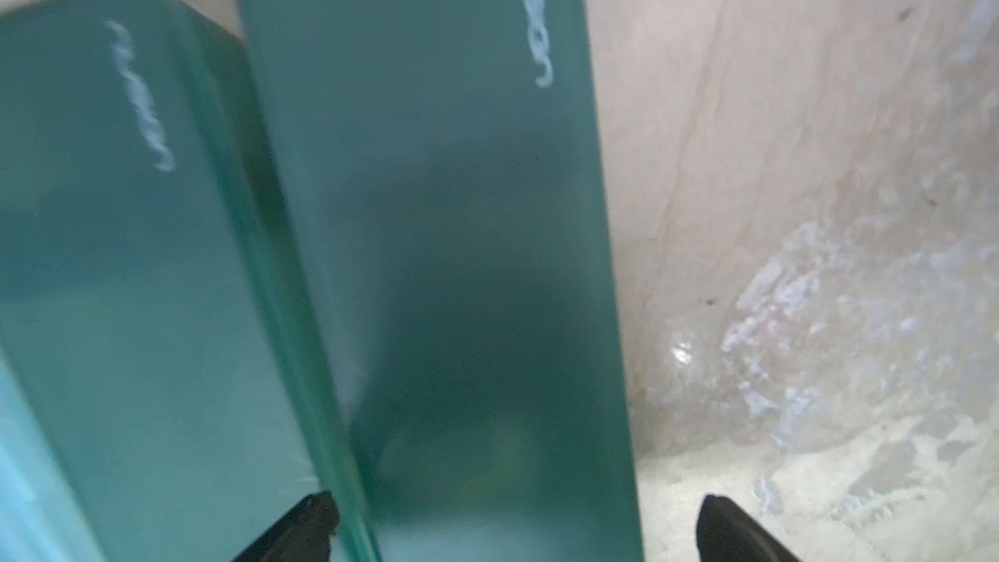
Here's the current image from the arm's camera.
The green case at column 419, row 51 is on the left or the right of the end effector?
Left for the green case at column 419, row 51.
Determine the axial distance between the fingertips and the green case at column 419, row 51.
Estimated 28 mm.
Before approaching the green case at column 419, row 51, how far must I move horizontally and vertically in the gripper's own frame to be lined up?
It's 20 mm left and 93 mm up.
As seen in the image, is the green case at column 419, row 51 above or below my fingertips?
In the image, the green case at column 419, row 51 is above the fingertips.
